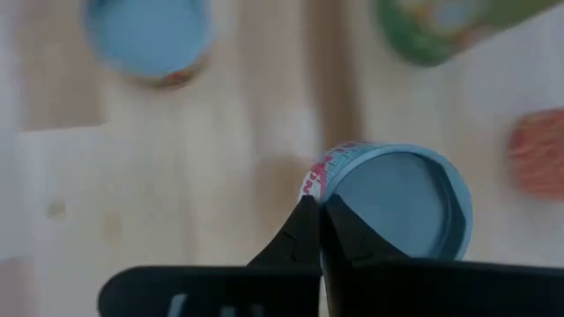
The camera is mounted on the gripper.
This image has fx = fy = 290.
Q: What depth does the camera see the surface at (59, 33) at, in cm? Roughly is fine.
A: It's about 17 centimeters away.
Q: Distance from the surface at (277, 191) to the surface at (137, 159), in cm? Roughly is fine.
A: It's about 9 centimeters.
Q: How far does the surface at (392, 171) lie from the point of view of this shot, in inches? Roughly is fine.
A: Approximately 5 inches.
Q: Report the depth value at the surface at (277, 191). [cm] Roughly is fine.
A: That's 20 centimeters.
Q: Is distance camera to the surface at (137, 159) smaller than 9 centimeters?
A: No
